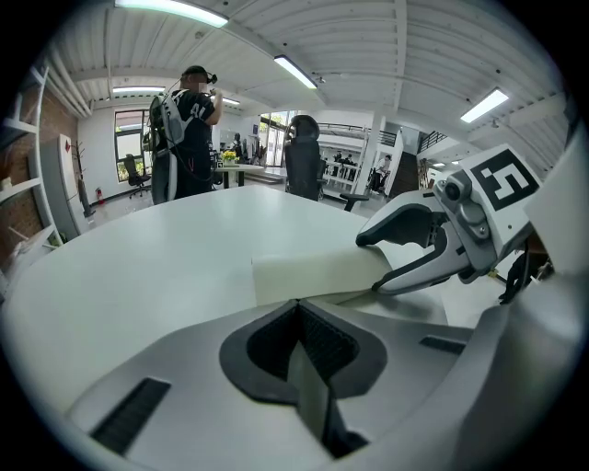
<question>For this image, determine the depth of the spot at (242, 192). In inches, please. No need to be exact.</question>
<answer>17 in</answer>
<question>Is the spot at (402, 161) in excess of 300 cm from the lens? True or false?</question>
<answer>true</answer>
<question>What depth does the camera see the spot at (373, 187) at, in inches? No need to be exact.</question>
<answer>193 in</answer>
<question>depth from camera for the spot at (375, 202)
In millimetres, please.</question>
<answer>4173 mm</answer>
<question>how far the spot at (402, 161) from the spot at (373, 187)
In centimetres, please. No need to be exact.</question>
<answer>200 cm</answer>
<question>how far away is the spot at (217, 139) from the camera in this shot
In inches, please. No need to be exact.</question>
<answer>153 in</answer>
